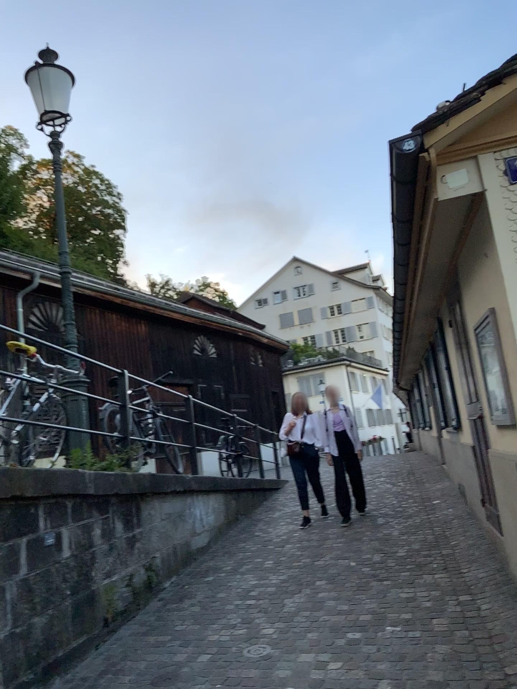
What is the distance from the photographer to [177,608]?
464 centimetres

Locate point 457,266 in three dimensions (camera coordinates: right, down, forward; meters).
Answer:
(1.50, -0.53, 4.29)

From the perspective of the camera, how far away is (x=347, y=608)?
420 centimetres

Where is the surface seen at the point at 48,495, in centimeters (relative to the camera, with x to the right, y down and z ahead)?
(-137, 104, 378)

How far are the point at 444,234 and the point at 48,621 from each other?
361 cm

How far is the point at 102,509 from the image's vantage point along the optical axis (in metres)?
4.49

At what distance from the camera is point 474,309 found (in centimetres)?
401

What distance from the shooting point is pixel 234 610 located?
174 inches

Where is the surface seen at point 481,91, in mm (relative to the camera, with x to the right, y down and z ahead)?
(1205, -1318, 3082)

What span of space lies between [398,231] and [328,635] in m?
2.85

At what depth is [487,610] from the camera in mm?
3842

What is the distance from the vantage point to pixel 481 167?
331cm

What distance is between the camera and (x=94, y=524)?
4348 millimetres

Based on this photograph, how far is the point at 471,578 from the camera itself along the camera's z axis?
4461 mm
